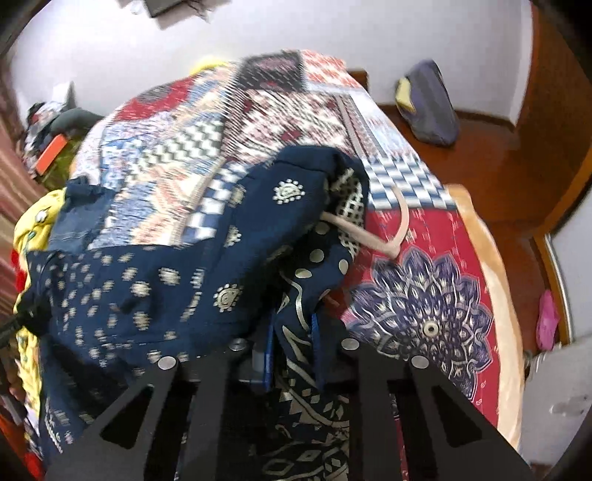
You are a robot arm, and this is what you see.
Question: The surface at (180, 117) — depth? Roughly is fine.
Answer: That's 39 centimeters.

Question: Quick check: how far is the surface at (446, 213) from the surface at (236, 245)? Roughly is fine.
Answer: approx 18 centimeters

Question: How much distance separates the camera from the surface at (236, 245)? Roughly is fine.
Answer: 10 centimeters, roughly.

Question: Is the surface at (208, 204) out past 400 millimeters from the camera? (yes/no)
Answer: No

